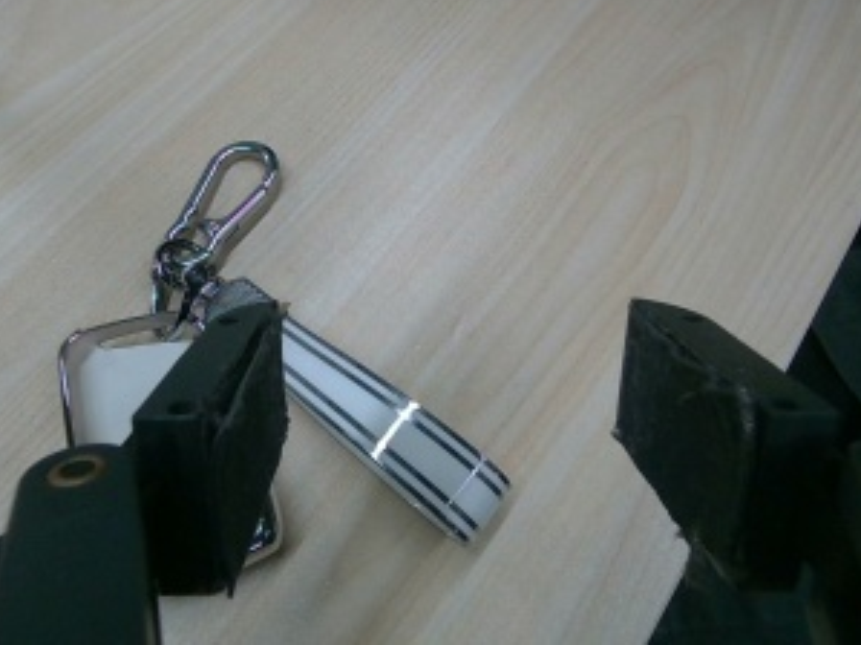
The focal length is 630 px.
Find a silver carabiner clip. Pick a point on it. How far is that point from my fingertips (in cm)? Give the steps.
Where the fingertips would meet: pixel (459, 341), depth ≈ 11.4 cm
Silver carabiner clip: pixel (188, 263), depth ≈ 17.2 cm
Ahead = object depth - fingertip depth = 17.2 - 11.4 = 5.8 cm
Right of the fingertips ≈ -7.0 cm
Down from the fingertips ≈ -1.8 cm
Total distance = √(ahead² + right² + down²) = √(5.8² + (-7.0)² + (-1.8)²) = 9.3 cm
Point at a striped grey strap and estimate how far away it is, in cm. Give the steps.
Location: (424, 462)
Edges: (358, 457), (404, 397)
Size in pixels = √((404 - 358)² + (457 - 397)²) = 76 px
Actual size ≈ 1.7 cm
Distance from the camera = focal length · actual size / size in pixels = 630 · 1.7 / 76 = 14.1 cm
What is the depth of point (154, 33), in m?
0.212
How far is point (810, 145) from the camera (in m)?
0.201
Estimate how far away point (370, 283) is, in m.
0.177
